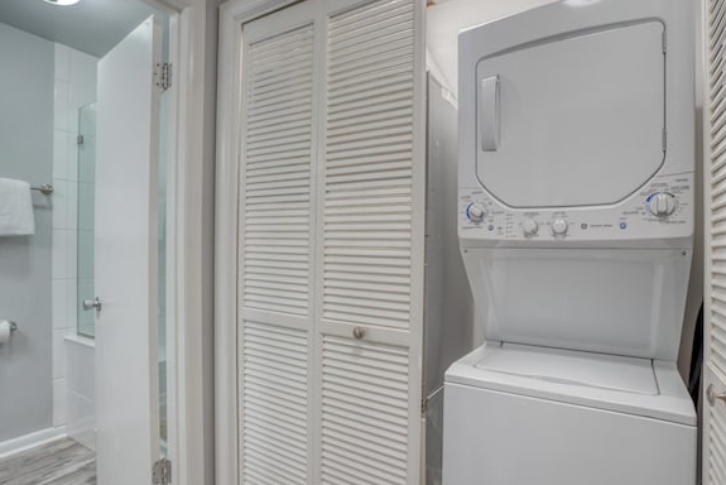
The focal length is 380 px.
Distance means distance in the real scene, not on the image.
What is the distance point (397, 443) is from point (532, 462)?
46 centimetres

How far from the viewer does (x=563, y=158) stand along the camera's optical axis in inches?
36.0

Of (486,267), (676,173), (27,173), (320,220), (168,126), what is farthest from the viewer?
(27,173)

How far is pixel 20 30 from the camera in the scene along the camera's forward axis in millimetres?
2495

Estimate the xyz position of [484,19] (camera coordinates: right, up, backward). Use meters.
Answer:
(0.53, 0.96, -1.66)

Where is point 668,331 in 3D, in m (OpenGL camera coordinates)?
(0.79, -0.23, -0.94)

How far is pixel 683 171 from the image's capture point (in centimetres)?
79

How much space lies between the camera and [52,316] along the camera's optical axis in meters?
2.64

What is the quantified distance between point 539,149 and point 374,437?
101cm

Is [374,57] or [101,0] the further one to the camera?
[101,0]

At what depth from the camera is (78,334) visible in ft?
8.74

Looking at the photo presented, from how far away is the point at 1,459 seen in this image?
7.72ft

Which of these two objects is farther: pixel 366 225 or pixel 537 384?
pixel 366 225

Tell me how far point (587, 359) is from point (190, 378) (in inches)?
57.3

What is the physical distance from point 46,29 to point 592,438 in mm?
3447

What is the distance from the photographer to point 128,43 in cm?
178

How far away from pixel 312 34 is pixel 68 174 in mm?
2243

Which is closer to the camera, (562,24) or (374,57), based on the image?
(562,24)

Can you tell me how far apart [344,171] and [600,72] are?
777 millimetres

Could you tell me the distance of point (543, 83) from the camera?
94cm

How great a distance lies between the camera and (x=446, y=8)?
5.81 ft

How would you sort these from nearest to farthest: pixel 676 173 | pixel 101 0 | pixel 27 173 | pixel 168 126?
pixel 676 173 < pixel 168 126 < pixel 101 0 < pixel 27 173

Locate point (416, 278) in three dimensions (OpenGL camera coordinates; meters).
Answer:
(0.17, -0.11, -1.18)
